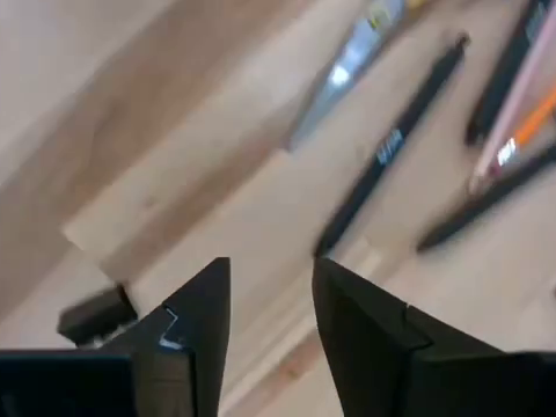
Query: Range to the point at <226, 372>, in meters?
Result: ~0.206m.
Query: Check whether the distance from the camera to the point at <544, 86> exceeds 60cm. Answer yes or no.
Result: No.
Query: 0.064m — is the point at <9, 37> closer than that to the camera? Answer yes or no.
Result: No.
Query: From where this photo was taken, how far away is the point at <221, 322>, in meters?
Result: ~0.082m.
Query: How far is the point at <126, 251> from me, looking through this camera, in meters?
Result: ~0.184m.
